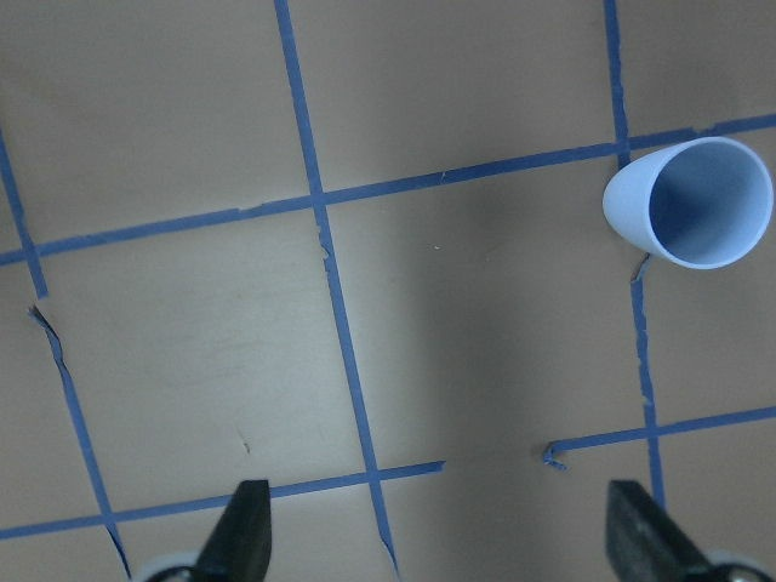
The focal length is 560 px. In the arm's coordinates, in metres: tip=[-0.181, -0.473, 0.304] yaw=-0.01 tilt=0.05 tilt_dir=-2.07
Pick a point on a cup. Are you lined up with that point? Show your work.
Cup: pixel (691, 203)
Going straight down, the gripper lands at: (416, 305)
Gap right in the image ≈ 0.214 m
Gap up in the image ≈ 0.083 m
Image right, in the arm's axes = (cos(yaw), sin(yaw)) = (cos(-0.01), sin(-0.01)) = (1.000, -0.010)
Image up, in the arm's axes = (-sin(yaw), cos(yaw)) = (0.010, 1.000)
Move = gap right × image right + gap up × image up = 0.214 × (1.000, -0.010) + 0.083 × (0.010, 1.000) = (0.215, 0.081) m
New position = tip + move = (-0.181, -0.473) + (0.215, 0.081) = (0.034, -0.392) m
Distance to move = √(0.215² + 0.081²) = 0.230 m
Lined up (within 0.02 m)? 0.230 ≥ 0.02, so no
